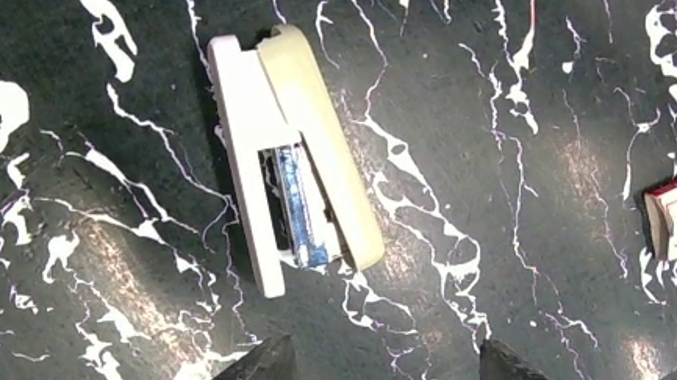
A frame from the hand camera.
[INFO] the stapler observed depth: 236 millimetres
[INFO] estimated width of the stapler: 46 millimetres
[INFO] longest extent of the stapler: 92 millimetres
